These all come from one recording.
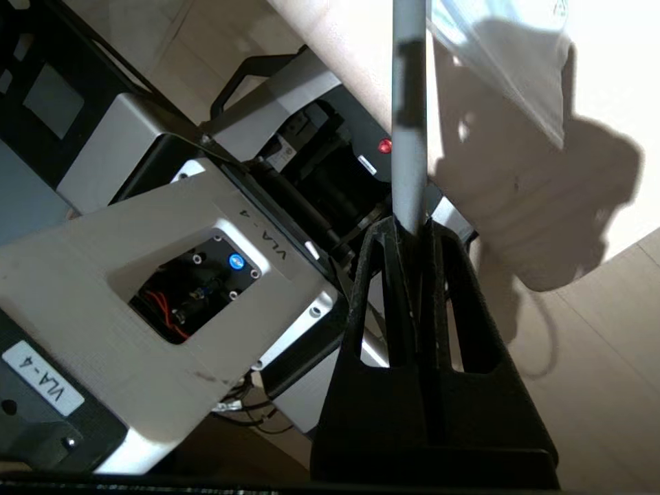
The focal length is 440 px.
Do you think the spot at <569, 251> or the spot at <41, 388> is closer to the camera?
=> Pretty sure it's the spot at <41, 388>.
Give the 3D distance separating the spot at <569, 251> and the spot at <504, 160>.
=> Best guess: 2.6 inches.
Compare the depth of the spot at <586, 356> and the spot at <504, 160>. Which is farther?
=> The spot at <586, 356> is the more distant one.
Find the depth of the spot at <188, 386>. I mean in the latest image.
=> Looks like 10.2 inches.
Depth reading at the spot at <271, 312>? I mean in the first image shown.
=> Depth: 14.0 inches.
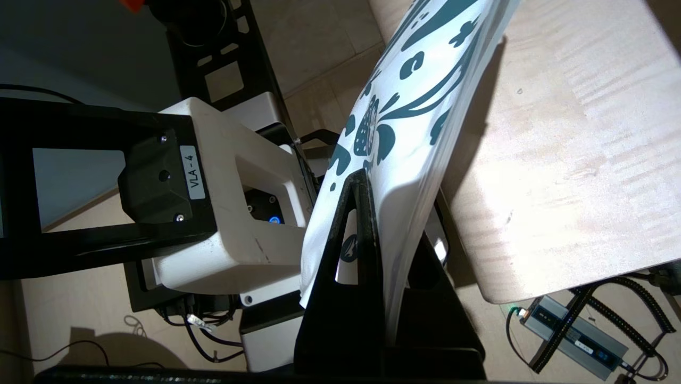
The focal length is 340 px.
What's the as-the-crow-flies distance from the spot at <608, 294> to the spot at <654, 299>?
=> Roughly 3.7 inches in a straight line.
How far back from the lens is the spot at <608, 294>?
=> Roughly 34.4 inches.
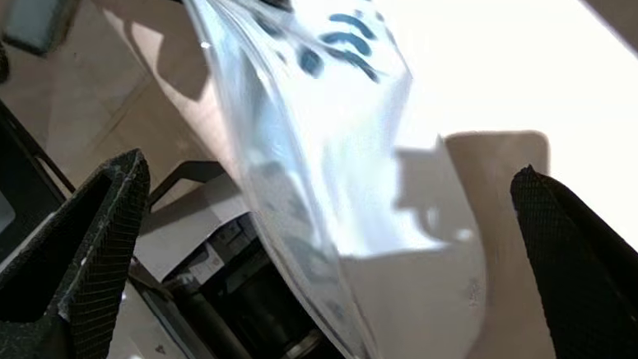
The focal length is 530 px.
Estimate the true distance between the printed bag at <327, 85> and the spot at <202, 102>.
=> Roughly 5.6 inches in a straight line.
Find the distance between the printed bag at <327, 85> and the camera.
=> Roughly 8.1 inches from the viewpoint.
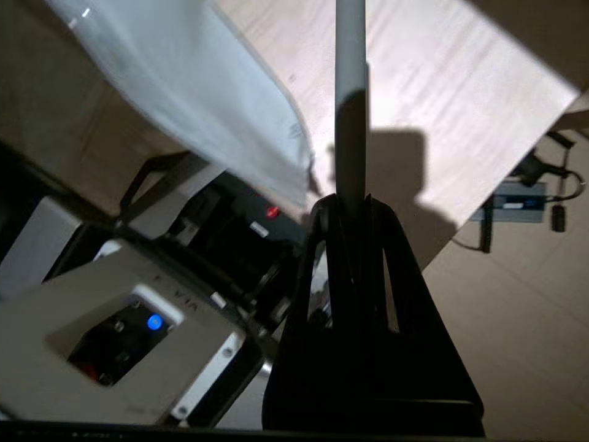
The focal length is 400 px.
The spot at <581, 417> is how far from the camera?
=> I'd estimate 42.2 inches.
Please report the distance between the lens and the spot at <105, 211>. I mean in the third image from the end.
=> The camera is 61.5 inches from the spot at <105, 211>.
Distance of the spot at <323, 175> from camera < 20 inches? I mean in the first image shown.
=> No
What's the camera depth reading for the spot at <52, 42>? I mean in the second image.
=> Looks like 31.4 inches.
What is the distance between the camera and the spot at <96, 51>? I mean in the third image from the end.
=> About 34.4 inches.
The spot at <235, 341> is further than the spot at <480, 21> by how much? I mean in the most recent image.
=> Just about 7.2 inches.
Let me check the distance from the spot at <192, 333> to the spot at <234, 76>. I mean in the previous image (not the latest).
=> It's about 14.2 inches.
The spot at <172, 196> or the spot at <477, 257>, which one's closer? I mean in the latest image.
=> The spot at <172, 196>, it seems.
